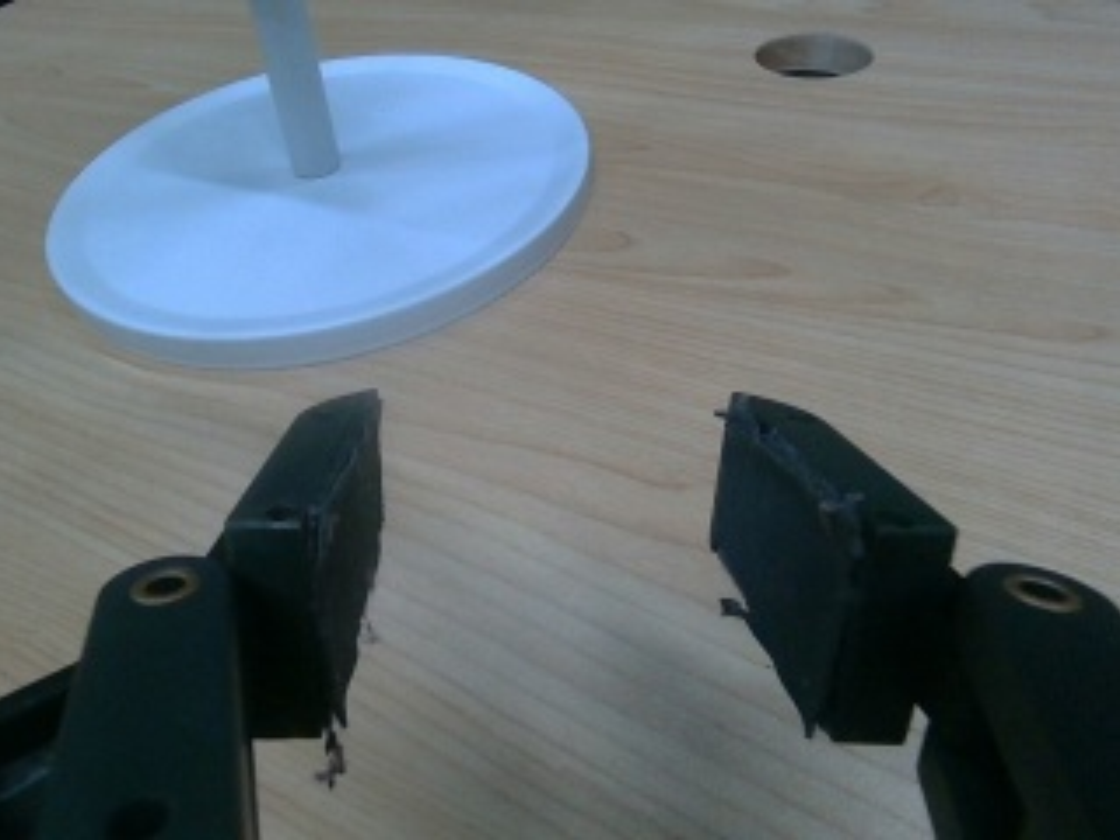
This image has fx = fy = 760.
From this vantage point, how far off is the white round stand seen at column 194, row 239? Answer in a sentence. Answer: The z-distance from the camera to the white round stand seen at column 194, row 239 is 27.2 centimetres.
